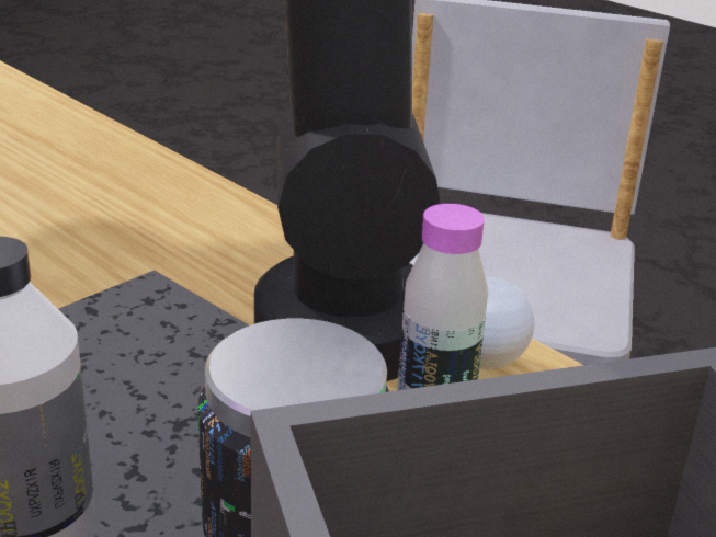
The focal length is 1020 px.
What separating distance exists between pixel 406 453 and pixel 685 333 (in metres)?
2.17

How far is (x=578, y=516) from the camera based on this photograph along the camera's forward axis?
438 mm

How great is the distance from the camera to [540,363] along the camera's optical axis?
630mm

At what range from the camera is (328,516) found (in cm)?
39.7

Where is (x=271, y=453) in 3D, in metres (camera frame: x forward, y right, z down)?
(0.356, -0.030, 0.064)

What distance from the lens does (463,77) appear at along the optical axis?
69.29 inches

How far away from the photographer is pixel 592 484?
1.413ft

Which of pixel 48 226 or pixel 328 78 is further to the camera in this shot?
pixel 48 226

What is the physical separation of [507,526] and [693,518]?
83mm

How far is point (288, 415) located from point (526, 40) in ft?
4.70

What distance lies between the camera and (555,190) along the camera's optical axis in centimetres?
181.4

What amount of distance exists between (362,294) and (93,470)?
177 millimetres

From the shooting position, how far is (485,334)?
589 millimetres

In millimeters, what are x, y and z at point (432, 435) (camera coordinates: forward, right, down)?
(392, 29, 64)

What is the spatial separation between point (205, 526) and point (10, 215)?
15.38 inches

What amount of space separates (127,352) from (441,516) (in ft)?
0.90

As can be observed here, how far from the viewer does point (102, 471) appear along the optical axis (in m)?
0.52

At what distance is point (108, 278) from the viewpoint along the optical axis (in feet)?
2.29

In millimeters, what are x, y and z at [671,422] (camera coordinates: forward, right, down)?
(426, 131, 64)
